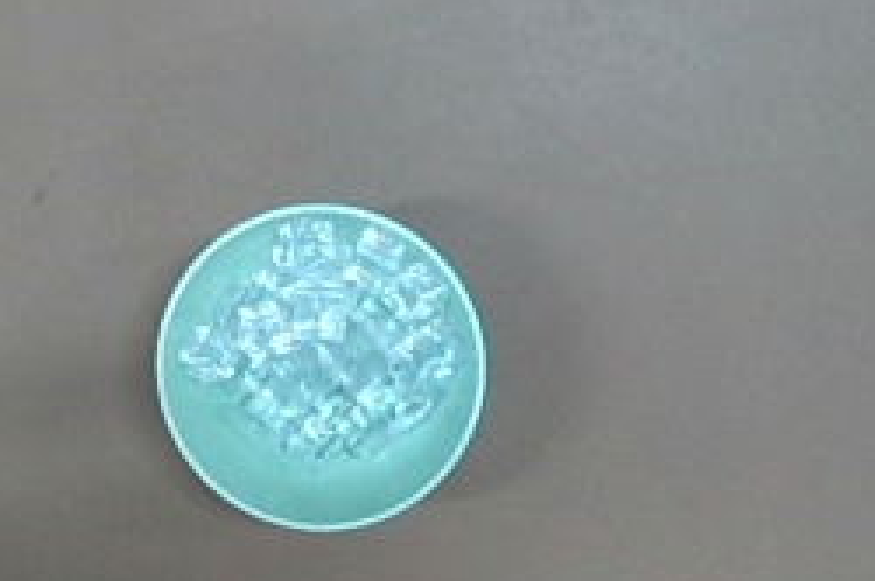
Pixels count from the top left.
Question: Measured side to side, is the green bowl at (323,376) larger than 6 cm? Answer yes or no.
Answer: yes

